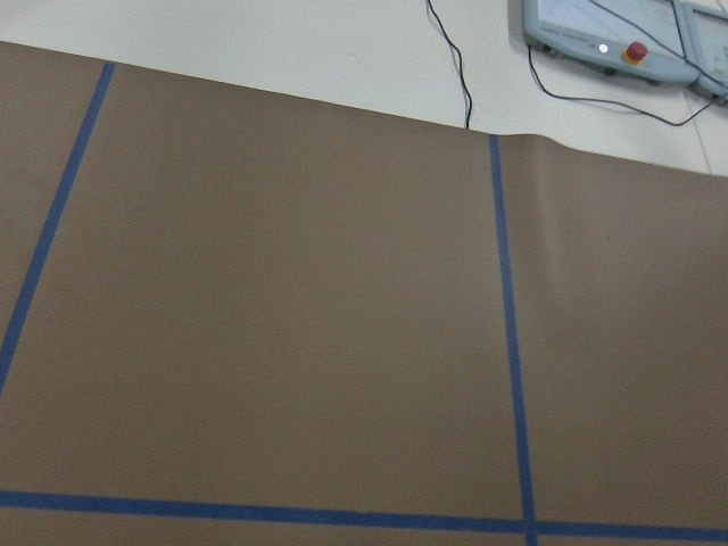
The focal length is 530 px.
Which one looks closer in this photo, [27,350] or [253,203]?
[27,350]

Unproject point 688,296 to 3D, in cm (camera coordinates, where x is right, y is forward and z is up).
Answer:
(33.3, 54.2, -2.1)

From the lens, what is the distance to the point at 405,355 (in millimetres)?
449

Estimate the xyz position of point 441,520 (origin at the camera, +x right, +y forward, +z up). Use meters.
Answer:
(0.058, 0.398, -0.184)

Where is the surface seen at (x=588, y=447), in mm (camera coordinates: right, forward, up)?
(190, 448, -145)

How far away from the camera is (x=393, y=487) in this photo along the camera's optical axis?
40.1 centimetres

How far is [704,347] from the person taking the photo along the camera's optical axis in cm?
51.9

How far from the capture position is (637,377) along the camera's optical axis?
0.488 m

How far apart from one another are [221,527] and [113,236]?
0.246 metres

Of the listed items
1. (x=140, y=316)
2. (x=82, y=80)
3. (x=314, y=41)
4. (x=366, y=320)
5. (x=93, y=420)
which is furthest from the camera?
(x=314, y=41)

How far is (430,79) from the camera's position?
0.751 m

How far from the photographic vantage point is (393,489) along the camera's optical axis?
0.400m

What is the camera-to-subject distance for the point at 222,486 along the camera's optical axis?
377mm

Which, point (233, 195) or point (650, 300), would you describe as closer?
point (233, 195)

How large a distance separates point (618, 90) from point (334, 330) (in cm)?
66.4

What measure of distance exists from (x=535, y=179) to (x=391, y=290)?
0.217m

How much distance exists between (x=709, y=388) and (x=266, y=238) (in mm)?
437

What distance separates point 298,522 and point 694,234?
509 millimetres

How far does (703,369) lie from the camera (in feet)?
1.664

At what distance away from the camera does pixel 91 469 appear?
1.195ft

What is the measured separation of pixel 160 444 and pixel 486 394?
0.260m

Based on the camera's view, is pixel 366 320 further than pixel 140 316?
Yes

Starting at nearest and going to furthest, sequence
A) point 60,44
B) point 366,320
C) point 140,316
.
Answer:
point 140,316
point 366,320
point 60,44
